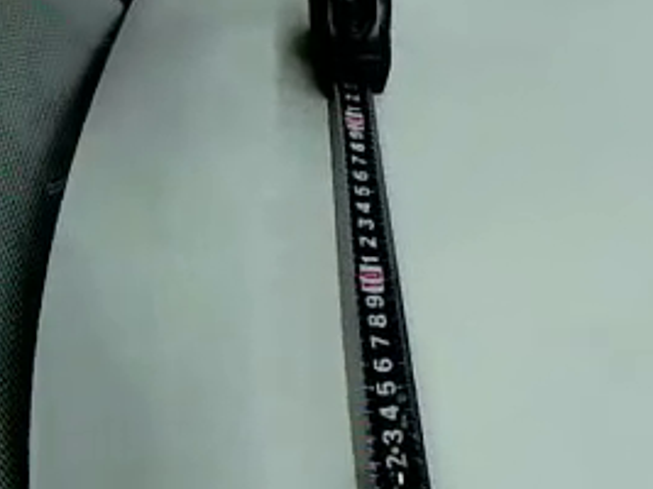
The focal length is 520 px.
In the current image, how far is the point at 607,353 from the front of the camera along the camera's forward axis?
0.21 metres

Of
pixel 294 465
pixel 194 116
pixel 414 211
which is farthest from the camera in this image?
pixel 194 116

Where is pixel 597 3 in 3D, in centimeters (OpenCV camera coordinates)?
(21.7, -21.2, 36.0)

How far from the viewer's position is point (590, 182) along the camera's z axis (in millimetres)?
261

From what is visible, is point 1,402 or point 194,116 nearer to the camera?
point 1,402

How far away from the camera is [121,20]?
15.62 inches

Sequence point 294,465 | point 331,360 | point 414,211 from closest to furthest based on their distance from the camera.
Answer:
point 294,465, point 331,360, point 414,211

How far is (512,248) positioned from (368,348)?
9.1 cm

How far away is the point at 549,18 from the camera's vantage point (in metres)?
0.35

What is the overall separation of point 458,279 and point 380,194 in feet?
0.19

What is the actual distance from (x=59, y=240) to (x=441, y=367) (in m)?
0.22

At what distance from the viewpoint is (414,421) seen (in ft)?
0.62

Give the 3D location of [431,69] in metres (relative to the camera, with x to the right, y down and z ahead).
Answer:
(0.064, -0.113, 0.314)

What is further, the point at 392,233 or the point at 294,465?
the point at 392,233

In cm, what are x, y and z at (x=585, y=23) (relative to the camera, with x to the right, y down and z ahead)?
(19.4, -18.1, 34.3)

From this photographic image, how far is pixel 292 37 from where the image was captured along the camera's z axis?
34.2 cm

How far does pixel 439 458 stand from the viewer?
194 millimetres

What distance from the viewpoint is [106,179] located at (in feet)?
0.95

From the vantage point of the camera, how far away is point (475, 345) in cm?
21.8

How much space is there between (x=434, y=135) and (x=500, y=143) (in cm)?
3.8

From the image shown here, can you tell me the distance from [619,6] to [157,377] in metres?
0.44

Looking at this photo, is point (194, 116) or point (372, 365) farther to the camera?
point (194, 116)

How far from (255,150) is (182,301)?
96 millimetres
